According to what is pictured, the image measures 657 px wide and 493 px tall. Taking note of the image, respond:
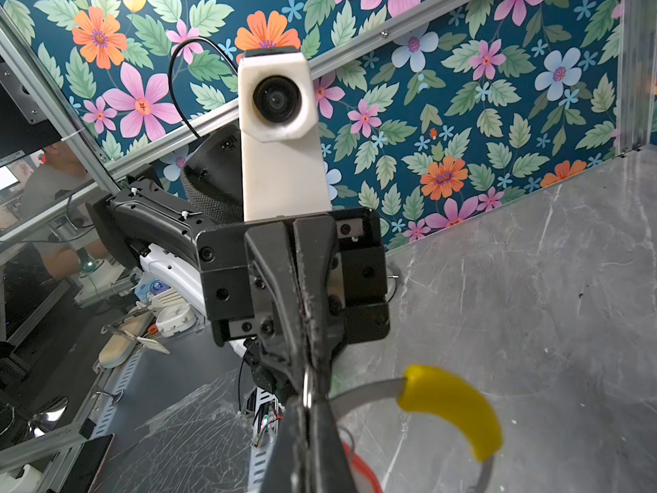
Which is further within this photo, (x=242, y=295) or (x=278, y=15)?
(x=278, y=15)

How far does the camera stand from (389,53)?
59.7 cm

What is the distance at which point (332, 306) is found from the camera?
16.1 cm

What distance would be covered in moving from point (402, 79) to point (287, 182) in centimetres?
54.3

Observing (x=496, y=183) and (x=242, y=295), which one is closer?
(x=242, y=295)

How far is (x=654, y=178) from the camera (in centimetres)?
59.9

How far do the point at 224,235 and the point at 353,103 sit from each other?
1.810 ft

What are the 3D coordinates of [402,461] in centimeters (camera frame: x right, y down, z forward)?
(8.8, 24.3, 41.4)

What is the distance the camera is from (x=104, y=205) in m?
0.37

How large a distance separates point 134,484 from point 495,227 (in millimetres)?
759

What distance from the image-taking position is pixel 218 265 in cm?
16.1

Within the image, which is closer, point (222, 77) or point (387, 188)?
point (222, 77)

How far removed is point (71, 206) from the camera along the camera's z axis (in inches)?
26.72

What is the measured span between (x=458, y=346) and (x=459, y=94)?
452 mm

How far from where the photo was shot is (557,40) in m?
0.62

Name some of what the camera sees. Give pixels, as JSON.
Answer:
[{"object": "keyring", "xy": [451, 414]}]

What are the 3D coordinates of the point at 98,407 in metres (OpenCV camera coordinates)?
(-0.503, 0.328, 0.688)

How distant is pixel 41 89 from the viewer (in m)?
0.52
